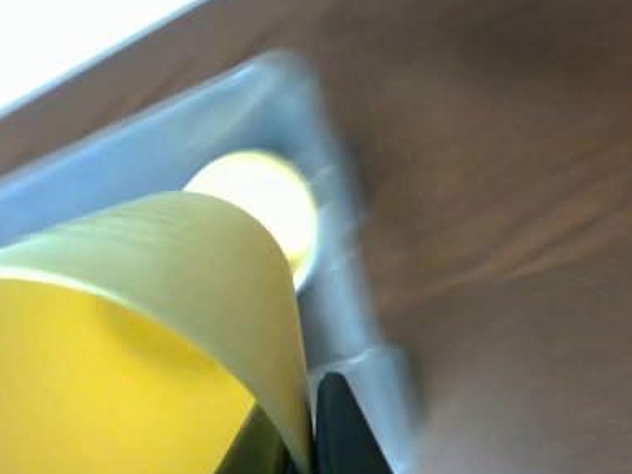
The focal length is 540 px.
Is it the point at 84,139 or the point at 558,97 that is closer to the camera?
the point at 558,97

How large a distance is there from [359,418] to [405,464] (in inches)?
13.62

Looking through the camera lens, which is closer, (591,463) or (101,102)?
(591,463)

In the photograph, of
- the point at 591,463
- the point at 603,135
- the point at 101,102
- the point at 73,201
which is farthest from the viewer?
the point at 101,102

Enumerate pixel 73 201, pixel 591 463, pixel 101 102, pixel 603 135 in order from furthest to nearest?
pixel 101 102
pixel 73 201
pixel 603 135
pixel 591 463

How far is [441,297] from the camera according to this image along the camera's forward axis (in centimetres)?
39.5

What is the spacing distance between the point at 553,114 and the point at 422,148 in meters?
0.096

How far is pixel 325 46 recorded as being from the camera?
0.466 meters

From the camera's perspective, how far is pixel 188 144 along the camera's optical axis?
1.242 feet

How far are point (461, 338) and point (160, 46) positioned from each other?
0.407m

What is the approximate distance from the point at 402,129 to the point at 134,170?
21.1 centimetres

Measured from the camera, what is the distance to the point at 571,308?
1.187 feet

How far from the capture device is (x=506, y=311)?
14.85 inches

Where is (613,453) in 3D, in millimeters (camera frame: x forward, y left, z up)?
(341, -186, -135)

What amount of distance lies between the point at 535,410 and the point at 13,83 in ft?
1.949

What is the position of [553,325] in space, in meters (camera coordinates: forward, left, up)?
(0.365, -0.160, -0.059)

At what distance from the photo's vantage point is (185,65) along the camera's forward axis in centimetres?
52.3

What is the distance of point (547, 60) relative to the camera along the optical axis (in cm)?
39.3

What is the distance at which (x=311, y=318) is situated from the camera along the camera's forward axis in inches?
16.95

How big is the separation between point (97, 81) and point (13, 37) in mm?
90

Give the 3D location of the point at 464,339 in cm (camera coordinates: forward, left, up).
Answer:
(38.5, -10.6, -7.3)

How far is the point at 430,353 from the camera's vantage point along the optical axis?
393 millimetres

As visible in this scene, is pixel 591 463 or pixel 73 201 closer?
pixel 591 463
